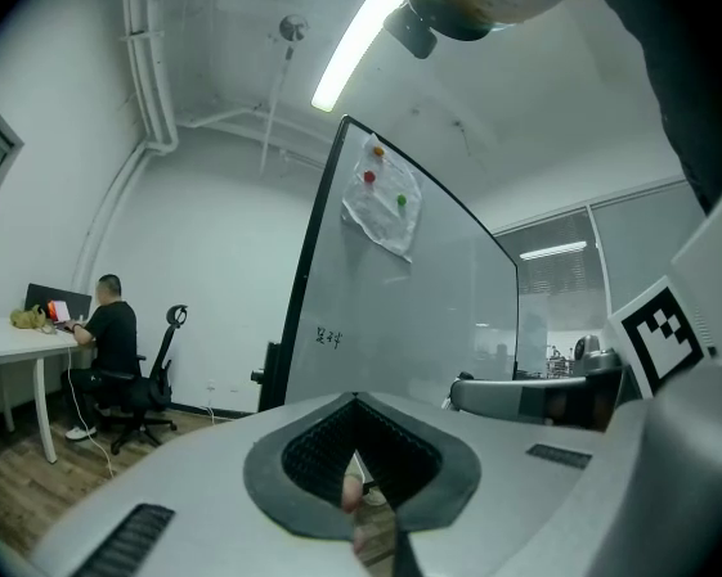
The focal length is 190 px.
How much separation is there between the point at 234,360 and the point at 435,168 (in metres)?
3.579

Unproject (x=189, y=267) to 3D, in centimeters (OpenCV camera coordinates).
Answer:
(-169.7, -22.6, 155.1)

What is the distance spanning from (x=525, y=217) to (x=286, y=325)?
2.333 m

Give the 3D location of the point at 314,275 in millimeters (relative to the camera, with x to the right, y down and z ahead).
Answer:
(-79, -22, 327)

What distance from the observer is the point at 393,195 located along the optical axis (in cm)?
45.8

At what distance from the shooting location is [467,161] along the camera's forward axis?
226.2 centimetres

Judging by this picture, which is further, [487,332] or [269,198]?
[269,198]

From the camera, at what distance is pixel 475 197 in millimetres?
2119

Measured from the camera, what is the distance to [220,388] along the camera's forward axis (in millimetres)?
1588

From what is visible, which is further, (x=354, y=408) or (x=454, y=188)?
(x=454, y=188)

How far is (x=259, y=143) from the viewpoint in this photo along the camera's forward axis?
204.4cm

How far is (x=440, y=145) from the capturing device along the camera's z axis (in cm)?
216.9

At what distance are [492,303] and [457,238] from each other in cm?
34.6

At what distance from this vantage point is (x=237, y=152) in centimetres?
188.6

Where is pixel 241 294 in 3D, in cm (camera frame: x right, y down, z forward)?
(-124.4, 5.7, 182.5)

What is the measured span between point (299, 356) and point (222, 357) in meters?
1.969

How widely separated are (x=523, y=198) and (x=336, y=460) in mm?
2534

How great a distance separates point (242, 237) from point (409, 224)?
2.029 metres

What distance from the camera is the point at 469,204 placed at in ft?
7.146

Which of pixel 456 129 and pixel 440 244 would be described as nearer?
pixel 440 244

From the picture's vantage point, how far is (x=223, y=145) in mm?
1783

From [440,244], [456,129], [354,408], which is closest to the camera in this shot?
[354,408]

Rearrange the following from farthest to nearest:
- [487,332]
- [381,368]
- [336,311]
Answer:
1. [487,332]
2. [381,368]
3. [336,311]
